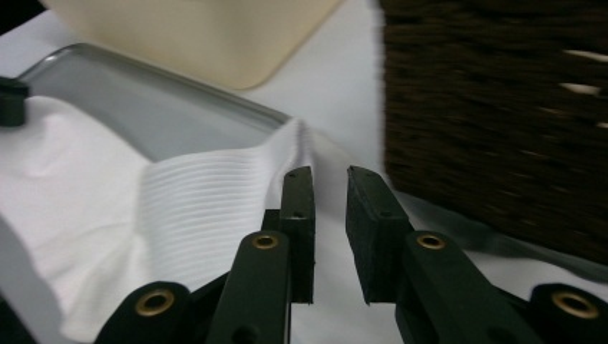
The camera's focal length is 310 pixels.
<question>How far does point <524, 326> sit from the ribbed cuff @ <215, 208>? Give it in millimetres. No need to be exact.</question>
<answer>135</answer>
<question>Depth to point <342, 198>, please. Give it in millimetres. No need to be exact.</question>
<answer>167</answer>
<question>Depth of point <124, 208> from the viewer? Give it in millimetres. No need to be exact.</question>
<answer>187</answer>
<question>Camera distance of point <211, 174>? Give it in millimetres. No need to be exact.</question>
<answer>161</answer>
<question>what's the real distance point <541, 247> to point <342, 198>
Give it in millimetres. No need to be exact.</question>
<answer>91</answer>
